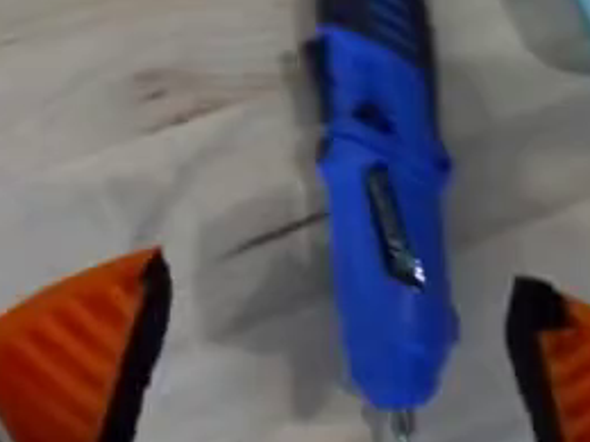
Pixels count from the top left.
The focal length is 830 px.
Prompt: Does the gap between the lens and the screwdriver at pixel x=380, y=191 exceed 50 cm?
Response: No

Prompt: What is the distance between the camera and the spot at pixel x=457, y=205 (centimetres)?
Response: 36.1 cm from the camera.

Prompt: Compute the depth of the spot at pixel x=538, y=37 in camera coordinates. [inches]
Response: The camera is 14.3 in from the spot at pixel x=538, y=37.

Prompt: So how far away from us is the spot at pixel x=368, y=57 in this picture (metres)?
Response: It's about 0.325 m away.

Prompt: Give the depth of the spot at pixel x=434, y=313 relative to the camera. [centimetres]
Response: I'd estimate 31.8 cm.

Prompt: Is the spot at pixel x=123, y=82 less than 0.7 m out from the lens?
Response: Yes

